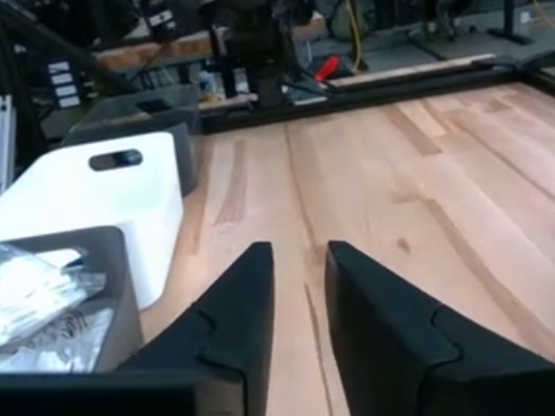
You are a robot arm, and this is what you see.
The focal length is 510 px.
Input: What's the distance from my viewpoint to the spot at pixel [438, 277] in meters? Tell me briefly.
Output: About 0.374 m.
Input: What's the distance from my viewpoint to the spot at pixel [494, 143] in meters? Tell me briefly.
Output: About 0.565 m.
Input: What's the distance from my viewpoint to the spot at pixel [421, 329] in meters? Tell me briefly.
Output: About 0.070 m.
